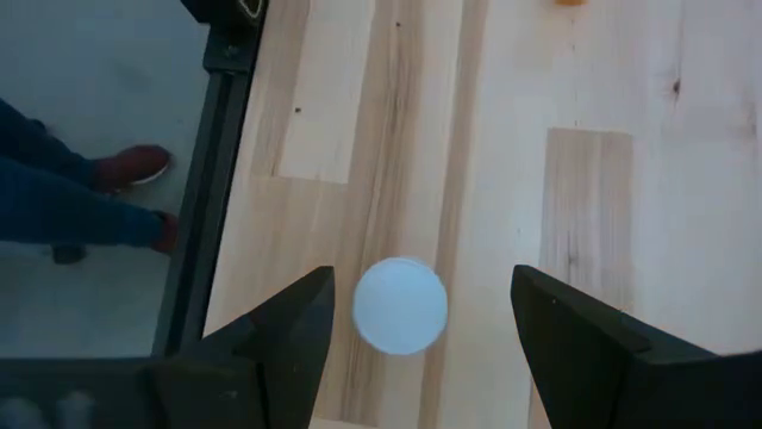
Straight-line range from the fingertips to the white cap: 0.008 m.
